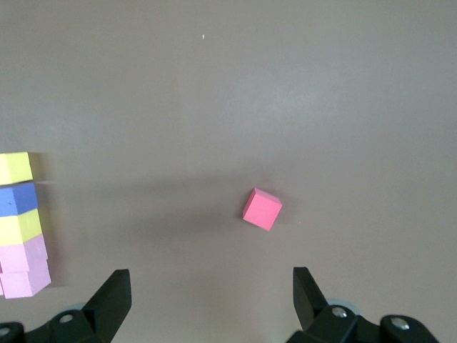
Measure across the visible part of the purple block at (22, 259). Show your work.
Real size ≈ 6.2 cm
Edges: (18, 244), (26, 271)
Size in pixels = √((26 - 18)² + (271 - 244)²) = 28 px
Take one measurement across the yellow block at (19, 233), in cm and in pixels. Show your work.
Real size ≈ 6.0 cm
Edges: (16, 215), (22, 243)
Size in pixels = √((22 - 16)² + (243 - 215)²) = 29 px
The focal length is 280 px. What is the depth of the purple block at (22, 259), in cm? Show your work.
Distance from the camera = focal length × real size / size in pixels = 280 × 6.2 / 28 = 62.0 cm
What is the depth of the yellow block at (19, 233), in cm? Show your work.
Distance from the camera = focal length × real size / size in pixels = 280 × 6.0 / 29 = 57.9 cm
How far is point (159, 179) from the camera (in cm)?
61.5
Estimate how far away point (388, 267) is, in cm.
62.0
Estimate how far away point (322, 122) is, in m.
0.581
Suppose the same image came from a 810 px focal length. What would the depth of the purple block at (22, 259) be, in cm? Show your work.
Distance from the camera = focal length × real size / size in pixels = 810 × 6.2 / 28 = 179.4 cm
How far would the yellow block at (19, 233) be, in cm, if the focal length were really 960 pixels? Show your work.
Distance from the camera = focal length × real size / size in pixels = 960 × 6.0 / 29 = 198.6 cm
